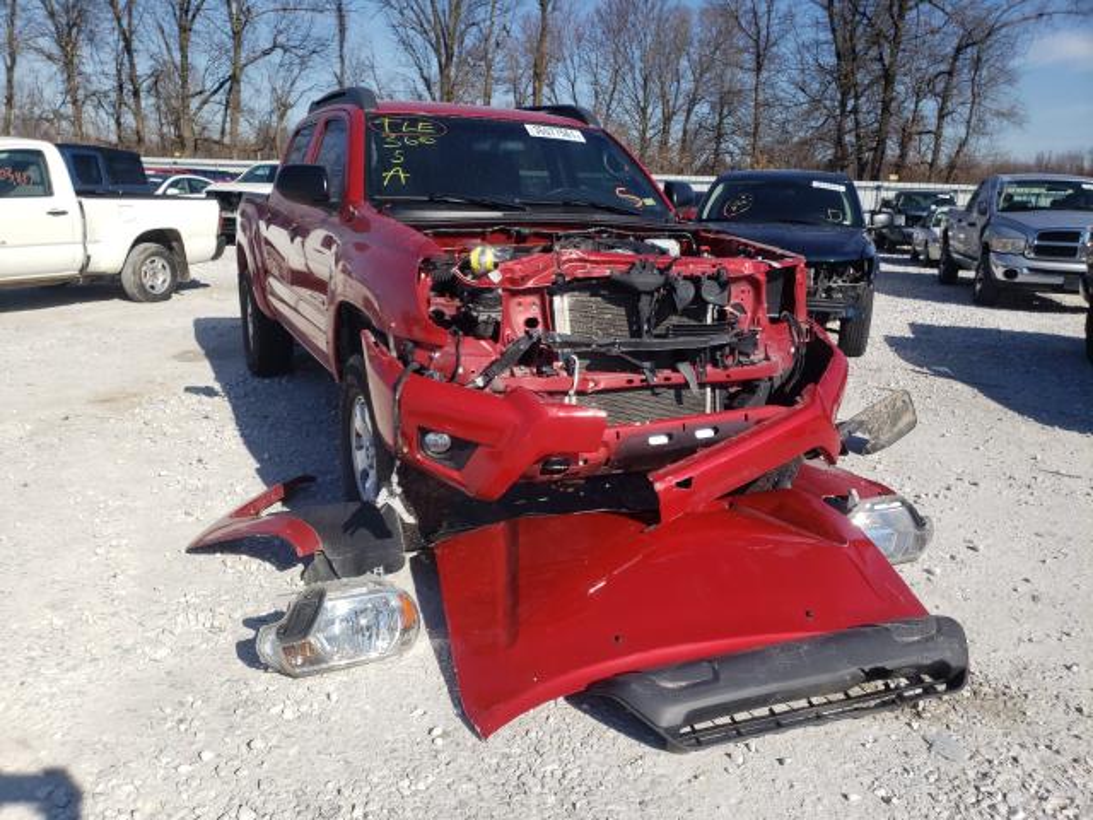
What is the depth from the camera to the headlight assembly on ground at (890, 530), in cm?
398.0
